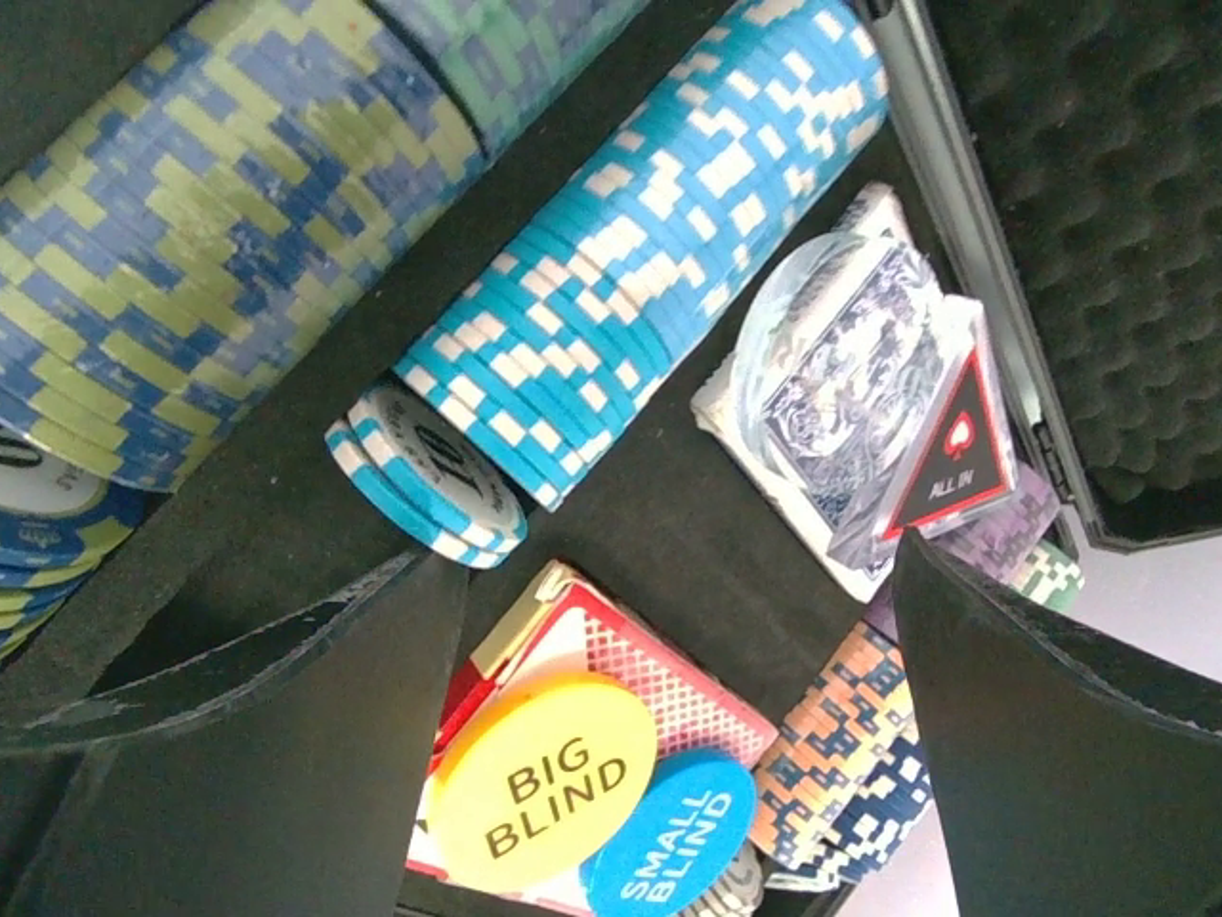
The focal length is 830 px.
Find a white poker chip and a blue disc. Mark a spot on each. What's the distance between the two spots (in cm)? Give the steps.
White poker chip: at (443, 476), depth: about 12.9 cm
Blue disc: at (657, 864), depth: about 20.1 cm
Offset across the image: about 10.1 cm
Depth offset = 20.1 - 12.9 = 7.2 cm
Total distance = sqrt(offset across the image^2 + depth offset^2) = sqrt(10.1^2 + 7.2^2) = 12.4 cm
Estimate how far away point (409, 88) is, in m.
0.107
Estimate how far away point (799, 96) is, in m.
0.145
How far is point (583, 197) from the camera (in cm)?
13.9
